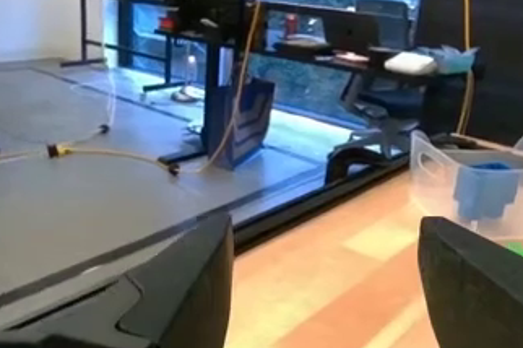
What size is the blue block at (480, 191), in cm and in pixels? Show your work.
Physical size: about 6.4 cm
Edge pixels: (455, 191), (517, 191)
Size in pixels = 517 - 455 = 62 px
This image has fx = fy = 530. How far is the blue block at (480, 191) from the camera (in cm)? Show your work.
Distance = focal length * physical size / size in pixels = 530 * 6.4 / 62 = 54.7 cm
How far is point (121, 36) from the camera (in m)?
4.527
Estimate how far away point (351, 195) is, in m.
0.628
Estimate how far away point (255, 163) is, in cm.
314.3
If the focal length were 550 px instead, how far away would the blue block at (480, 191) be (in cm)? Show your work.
Distance = focal length * physical size / size in pixels = 550 * 6.4 / 62 = 56.8 cm
